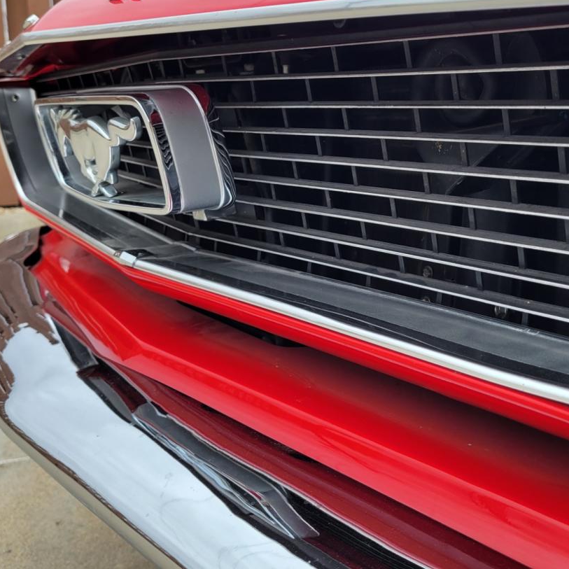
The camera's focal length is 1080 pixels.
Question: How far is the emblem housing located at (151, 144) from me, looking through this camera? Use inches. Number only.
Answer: 48.1

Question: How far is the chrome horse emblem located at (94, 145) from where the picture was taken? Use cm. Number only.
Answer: 125.8

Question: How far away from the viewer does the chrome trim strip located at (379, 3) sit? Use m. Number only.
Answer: 0.838

